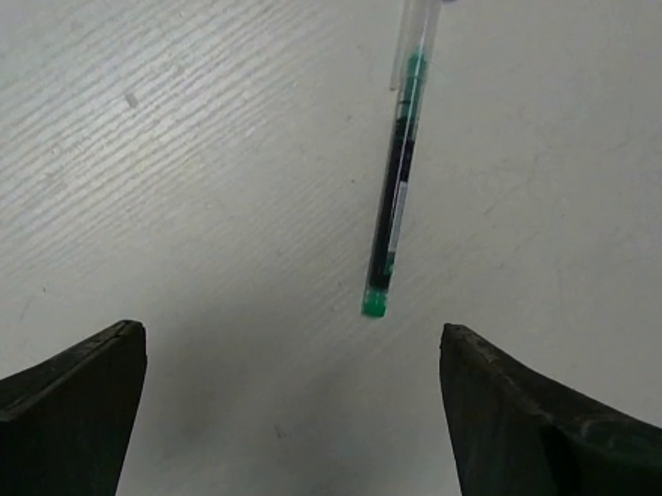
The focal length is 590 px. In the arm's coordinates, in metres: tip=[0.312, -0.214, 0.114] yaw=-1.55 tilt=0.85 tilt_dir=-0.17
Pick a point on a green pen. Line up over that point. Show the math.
Green pen: at (420, 15)
Spot straight below the gripper: (250, 296)
Offset right in the image ≈ 0.074 m
Offset up in the image ≈ 0.120 m
Image right, in the arm's axes = (cos(yaw), sin(yaw)) = (cos(-1.55), sin(-1.55)) = (0.021, -1.000)
Image up, in the arm's axes = (-sin(yaw), cos(yaw)) = (1.000, 0.021)
Move = offset right × image right + offset up × image up = 0.074 × (0.021, -1.000) + 0.120 × (1.000, 0.021) = (0.122, -0.071) m
Goal = tip + move = (0.312, -0.214) + (0.122, -0.071) = (0.434, -0.285) m
Length of the move = √(0.122² + (-0.071)²) = 0.141 m
Lined up to begin with (within 0.02 m)? 0.141 ≥ 0.02, so no
